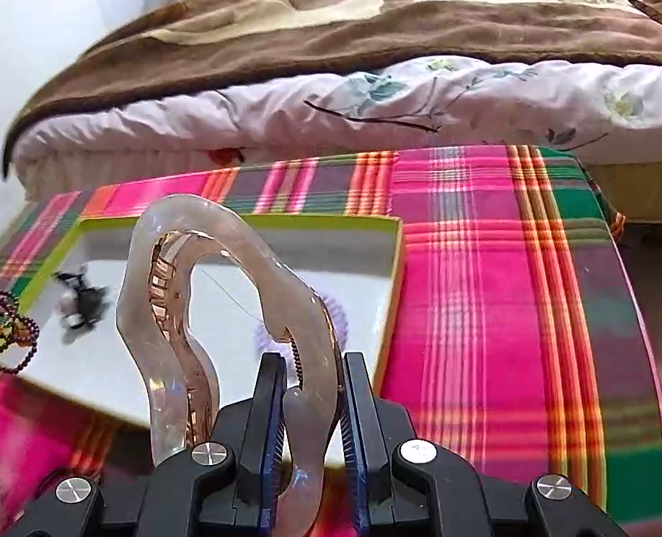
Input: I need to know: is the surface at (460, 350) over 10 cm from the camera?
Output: Yes
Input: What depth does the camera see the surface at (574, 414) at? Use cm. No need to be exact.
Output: 19 cm or so.
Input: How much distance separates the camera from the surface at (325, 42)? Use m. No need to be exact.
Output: About 0.72 m from the camera.
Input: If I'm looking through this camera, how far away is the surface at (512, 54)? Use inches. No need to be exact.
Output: The depth is 24 in.
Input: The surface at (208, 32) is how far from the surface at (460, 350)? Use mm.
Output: I get 912 mm.
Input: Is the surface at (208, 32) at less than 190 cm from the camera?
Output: Yes
